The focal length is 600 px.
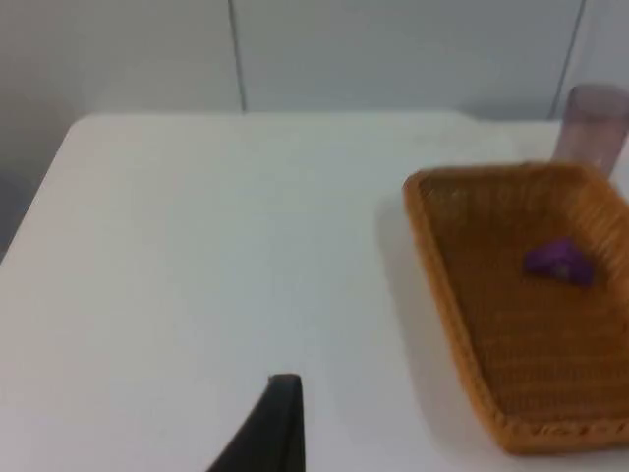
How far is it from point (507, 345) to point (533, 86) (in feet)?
1.380

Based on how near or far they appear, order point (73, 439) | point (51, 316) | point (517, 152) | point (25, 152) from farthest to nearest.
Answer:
point (25, 152), point (517, 152), point (51, 316), point (73, 439)

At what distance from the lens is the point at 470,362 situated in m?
0.433

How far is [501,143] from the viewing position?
75.2 centimetres

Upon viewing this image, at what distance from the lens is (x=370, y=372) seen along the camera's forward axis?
1.634ft

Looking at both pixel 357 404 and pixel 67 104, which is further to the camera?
pixel 67 104

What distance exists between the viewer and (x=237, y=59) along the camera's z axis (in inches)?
30.29

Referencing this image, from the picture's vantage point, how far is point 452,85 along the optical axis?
78.7 cm

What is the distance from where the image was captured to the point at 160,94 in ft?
2.649

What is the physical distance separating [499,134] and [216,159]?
1.170ft

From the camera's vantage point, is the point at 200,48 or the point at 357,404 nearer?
the point at 357,404

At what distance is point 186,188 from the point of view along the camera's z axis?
0.687 metres

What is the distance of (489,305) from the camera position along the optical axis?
0.543m

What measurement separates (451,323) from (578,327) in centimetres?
13.8

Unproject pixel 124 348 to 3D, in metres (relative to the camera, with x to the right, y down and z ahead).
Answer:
(-0.166, 0.087, 0.518)

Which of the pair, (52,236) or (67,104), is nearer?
(52,236)

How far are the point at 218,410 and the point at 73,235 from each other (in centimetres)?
27.2

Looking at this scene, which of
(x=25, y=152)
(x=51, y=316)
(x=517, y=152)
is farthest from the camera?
(x=25, y=152)

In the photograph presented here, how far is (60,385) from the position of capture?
0.490 metres

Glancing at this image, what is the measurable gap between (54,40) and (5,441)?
20.09 inches

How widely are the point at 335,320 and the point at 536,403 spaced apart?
0.177 m

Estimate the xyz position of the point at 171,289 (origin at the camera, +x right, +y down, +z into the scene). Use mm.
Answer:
(-138, 40, 569)

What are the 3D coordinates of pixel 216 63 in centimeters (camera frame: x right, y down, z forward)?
(-13.0, -23.5, 77.5)
